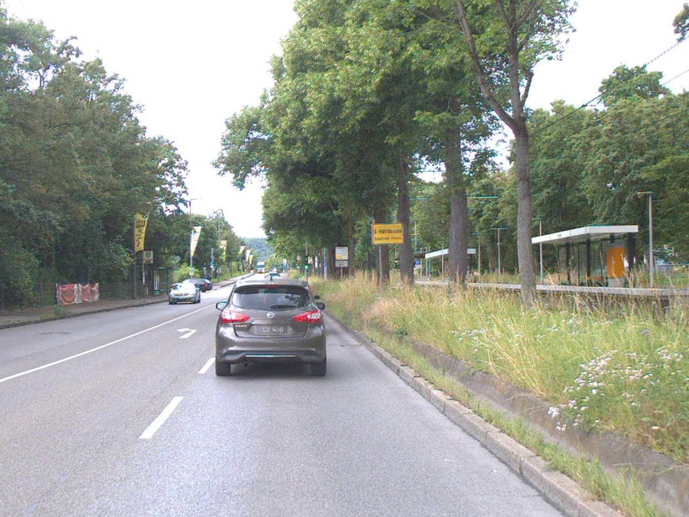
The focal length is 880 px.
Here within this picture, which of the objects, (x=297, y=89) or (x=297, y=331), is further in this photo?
(x=297, y=89)

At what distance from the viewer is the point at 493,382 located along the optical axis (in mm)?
10189

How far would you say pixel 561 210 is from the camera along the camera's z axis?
2317 inches

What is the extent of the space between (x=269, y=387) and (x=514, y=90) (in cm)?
963

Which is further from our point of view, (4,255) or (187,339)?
(4,255)

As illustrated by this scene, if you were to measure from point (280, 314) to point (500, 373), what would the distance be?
4057 mm

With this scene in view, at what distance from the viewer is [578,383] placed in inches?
303

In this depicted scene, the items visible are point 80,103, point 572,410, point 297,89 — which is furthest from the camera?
point 80,103

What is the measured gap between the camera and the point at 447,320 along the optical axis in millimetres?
13935

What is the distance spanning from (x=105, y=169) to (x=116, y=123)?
10.1 meters

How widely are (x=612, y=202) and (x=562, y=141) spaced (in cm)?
900

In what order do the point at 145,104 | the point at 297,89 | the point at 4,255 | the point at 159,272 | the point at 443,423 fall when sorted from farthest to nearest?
the point at 159,272 > the point at 145,104 > the point at 4,255 > the point at 297,89 > the point at 443,423

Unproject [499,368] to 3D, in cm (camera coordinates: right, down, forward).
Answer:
(180, 122, 1031)

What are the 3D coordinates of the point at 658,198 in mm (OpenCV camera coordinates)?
(16607, -3008, 47662)

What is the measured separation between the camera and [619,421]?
672 cm

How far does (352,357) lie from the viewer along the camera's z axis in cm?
1736

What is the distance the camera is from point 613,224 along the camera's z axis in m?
50.2

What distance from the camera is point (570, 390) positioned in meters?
7.65

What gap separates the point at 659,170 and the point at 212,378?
36.8 m

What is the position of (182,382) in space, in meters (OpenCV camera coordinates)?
(-2.38, 1.74, 12.83)

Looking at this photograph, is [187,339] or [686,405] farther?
[187,339]

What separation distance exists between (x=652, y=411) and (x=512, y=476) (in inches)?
52.4

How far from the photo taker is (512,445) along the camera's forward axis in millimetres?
7632
